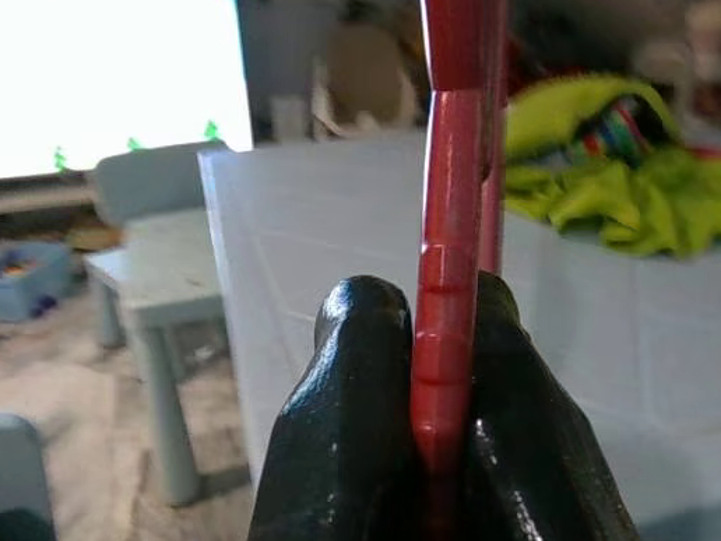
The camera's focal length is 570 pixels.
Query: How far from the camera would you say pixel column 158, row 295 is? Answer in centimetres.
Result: 100.9
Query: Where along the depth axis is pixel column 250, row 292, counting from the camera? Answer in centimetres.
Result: 37.3
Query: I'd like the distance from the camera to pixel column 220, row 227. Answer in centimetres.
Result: 50.2
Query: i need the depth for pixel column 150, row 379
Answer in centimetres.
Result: 103.5
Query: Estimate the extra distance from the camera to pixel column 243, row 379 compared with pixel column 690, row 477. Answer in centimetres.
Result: 6.5
